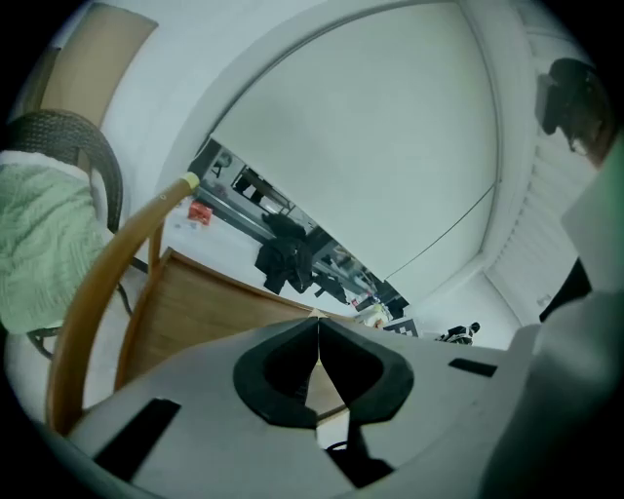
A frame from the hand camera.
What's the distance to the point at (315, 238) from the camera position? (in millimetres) 1119
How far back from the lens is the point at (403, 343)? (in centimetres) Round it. 6
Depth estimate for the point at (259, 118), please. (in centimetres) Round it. 45
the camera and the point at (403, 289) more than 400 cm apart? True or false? false
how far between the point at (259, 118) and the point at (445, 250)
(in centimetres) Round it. 209
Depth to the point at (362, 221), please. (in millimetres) 888
